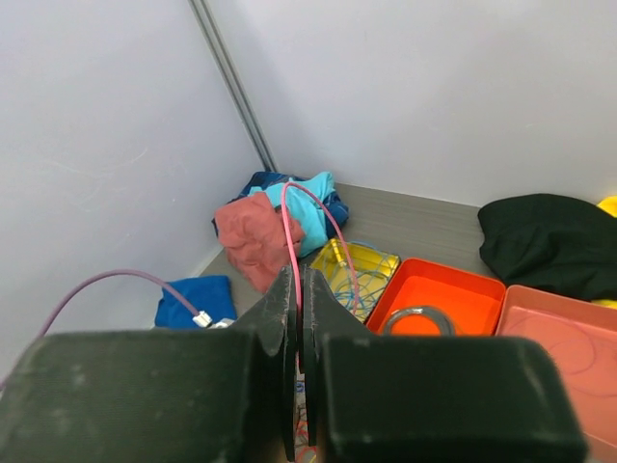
From the viewpoint of this photo, the point at (348,112) is 84.3 centimeters away.
The z-distance from the camera to the point at (391,190) is 94.4 centimeters.
From the camera's viewpoint, the closer of the point at (163,185) and the point at (122,46) is the point at (122,46).
The distance from the camera to the point at (523,135) is 66.1 centimeters.
